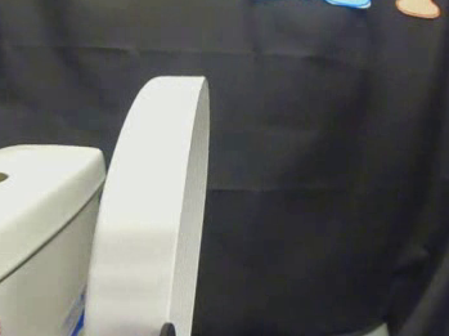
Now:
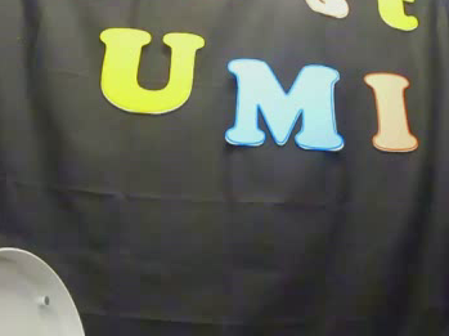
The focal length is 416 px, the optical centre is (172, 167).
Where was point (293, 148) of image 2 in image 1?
[320, 2]
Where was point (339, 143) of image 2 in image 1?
[365, 1]
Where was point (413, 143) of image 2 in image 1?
[435, 11]
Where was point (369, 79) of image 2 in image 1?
out of view
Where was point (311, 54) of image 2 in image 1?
out of view
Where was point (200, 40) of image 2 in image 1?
out of view
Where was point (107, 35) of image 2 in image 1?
out of view
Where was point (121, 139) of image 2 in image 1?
out of view
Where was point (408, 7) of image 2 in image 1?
out of view
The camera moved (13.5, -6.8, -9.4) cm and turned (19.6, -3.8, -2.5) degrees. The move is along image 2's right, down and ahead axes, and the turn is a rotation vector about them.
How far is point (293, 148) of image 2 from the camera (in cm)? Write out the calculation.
Same point in image 1: (320, 2)
Lens distortion: too large to triangulate
Depth by eye ≈ 122.9 cm
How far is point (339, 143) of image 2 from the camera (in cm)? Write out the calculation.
Same point in image 1: (365, 1)
Lens distortion: too large to triangulate
Depth by eye ≈ 122.6 cm
